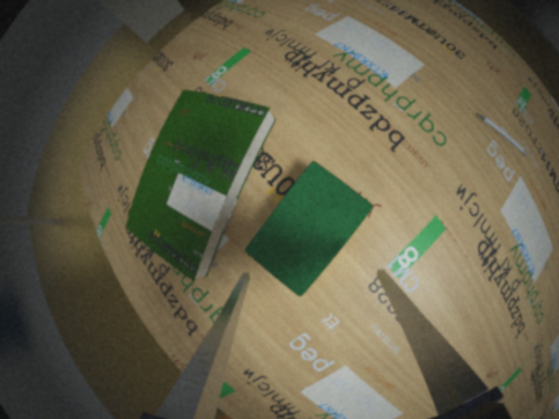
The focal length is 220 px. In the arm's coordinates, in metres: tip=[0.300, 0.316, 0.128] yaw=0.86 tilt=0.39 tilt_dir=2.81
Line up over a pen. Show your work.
Pen: pixel (504, 134)
Spot straight below the gripper: (318, 262)
Offset right in the image ≈ 0.249 m
Offset up in the image ≈ 0.141 m
Image right, in the arm's axes = (cos(yaw), sin(yaw)) = (cos(0.86), sin(0.86)) = (0.652, 0.758)
Image up, in the arm's axes = (-sin(yaw), cos(yaw)) = (-0.758, 0.652)
Move = offset right × image right + offset up × image up = 0.249 × (0.652, 0.758) + 0.141 × (-0.758, 0.652) = (0.055, 0.281) m
Target = tip + move = (0.300, 0.316) + (0.055, 0.281) = (0.355, 0.597) m
Length of the move = √(0.055² + 0.281²) = 0.286 m
Already lined up (within 0.02 m)? 0.286 ≥ 0.02, so no
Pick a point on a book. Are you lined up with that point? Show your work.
Book: pixel (197, 177)
Spot straight below the gripper: (318, 262)
Offset right in the image ≈ -0.122 m
Offset up in the image ≈ 0.081 m
Image right, in the arm's axes = (cos(yaw), sin(yaw)) = (cos(0.86), sin(0.86)) = (0.652, 0.758)
Image up, in the arm's axes = (-sin(yaw), cos(yaw)) = (-0.758, 0.652)
Move = offset right × image right + offset up × image up = -0.122 × (0.652, 0.758) + 0.081 × (-0.758, 0.652) = (-0.141, -0.040) m
Target = tip + move = (0.300, 0.316) + (-0.141, -0.040) = (0.159, 0.276) m
Length of the move = √((-0.141)² + (-0.040)²) = 0.147 m
Lined up (within 0.02 m)? 0.147 ≥ 0.02, so no
